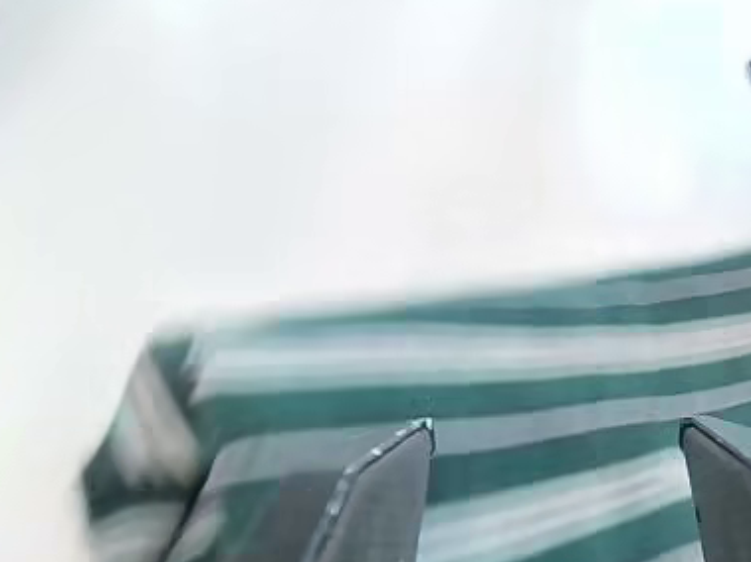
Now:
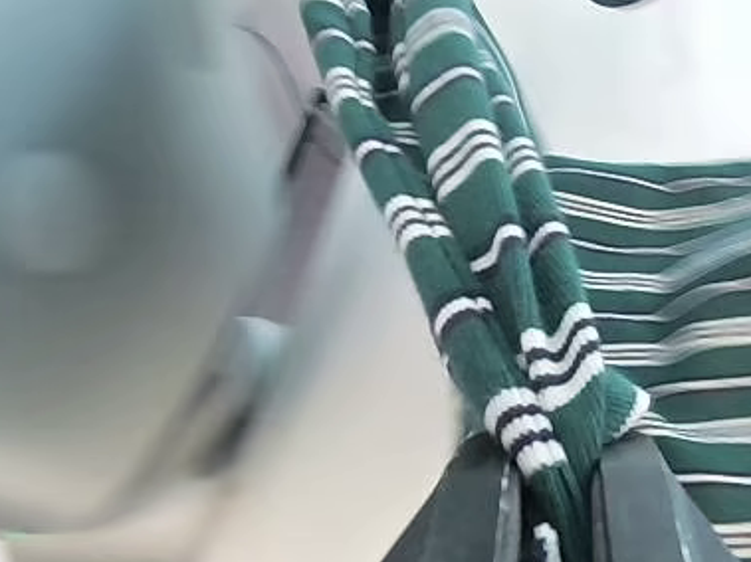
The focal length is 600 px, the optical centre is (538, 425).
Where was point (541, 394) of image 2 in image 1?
moved
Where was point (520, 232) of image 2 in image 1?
moved
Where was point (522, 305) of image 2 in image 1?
moved
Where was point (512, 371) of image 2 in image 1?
moved
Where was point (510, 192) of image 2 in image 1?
moved
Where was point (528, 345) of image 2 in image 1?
moved
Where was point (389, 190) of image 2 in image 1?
moved
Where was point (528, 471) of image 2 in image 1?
moved
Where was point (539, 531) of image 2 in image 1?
moved
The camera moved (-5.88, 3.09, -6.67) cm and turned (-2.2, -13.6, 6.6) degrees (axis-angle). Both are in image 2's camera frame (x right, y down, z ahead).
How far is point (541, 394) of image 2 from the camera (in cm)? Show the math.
In image 1: it moved, so can't triangulate
Estimated depth: about 7.7 cm
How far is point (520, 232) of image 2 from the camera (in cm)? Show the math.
In image 1: it moved, so can't triangulate
Estimated depth: about 8.8 cm
